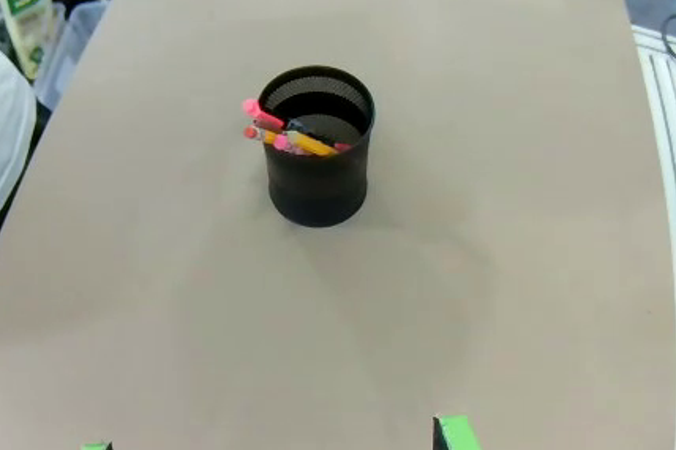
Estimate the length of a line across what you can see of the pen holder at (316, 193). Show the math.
True span ≈ 12.5 cm
Edge pixels: (316, 67), (316, 226)
Span in the image = 226 − 67 = 159 px
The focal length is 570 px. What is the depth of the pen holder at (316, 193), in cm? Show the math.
Distance from the camera = focal length × true span ÷ span in the image = 570 × 12.5 ÷ 159 = 44.8 cm
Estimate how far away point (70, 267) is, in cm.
47.2
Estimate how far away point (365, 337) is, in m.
0.424
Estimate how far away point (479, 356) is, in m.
0.409
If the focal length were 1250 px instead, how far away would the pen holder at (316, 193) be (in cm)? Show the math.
Distance from the camera = focal length × true span ÷ span in the image = 1250 × 12.5 ÷ 159 = 98.3 cm
